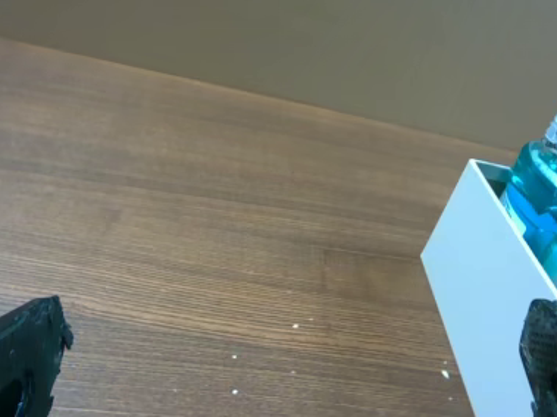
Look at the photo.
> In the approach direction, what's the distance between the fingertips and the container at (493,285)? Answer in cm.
Something like 16.5 cm.
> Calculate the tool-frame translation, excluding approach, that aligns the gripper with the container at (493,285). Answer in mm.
Aligning the claw with the container at (493,285) in the gripper frame takes 127 mm to the right and 137 mm down.
